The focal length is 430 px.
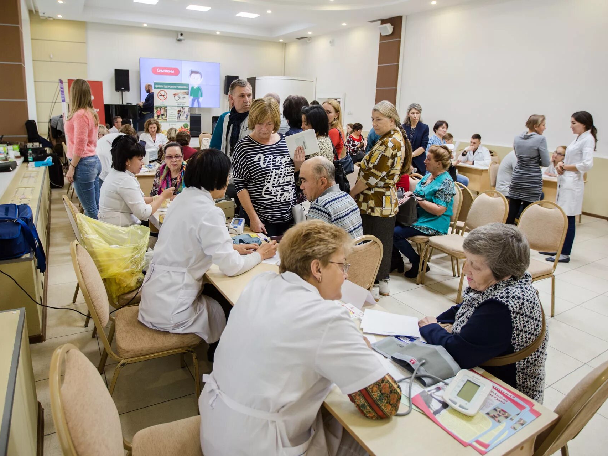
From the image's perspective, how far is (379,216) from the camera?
11.2 feet

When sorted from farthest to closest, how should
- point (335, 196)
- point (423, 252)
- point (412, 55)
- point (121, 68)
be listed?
point (121, 68)
point (412, 55)
point (423, 252)
point (335, 196)

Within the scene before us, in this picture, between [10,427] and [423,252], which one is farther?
[423,252]

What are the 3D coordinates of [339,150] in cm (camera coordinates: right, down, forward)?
(34, -74, 403)

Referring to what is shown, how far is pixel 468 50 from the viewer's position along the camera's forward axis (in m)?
8.17

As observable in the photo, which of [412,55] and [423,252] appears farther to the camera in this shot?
[412,55]

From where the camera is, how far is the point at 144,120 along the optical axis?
11.0m

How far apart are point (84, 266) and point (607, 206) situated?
7.55m

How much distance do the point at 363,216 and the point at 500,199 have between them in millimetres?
1368

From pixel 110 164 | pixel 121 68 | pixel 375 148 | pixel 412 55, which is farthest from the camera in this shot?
pixel 121 68

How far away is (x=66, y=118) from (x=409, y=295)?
420 cm

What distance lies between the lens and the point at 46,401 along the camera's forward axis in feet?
7.69

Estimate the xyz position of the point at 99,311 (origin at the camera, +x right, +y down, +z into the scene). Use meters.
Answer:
(-0.93, 0.38, 1.98)

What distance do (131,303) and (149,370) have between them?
430 mm

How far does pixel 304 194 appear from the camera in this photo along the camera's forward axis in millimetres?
3556

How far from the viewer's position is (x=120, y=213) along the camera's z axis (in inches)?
130

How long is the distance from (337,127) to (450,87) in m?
5.46

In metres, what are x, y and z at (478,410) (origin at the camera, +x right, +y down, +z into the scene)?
(0.53, 0.55, 1.27)

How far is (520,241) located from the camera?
5.16 feet

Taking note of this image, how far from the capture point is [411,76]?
9.39 metres

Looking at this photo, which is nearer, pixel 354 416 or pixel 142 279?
pixel 354 416

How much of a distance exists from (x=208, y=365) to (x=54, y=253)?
292cm

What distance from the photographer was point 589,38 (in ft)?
21.1
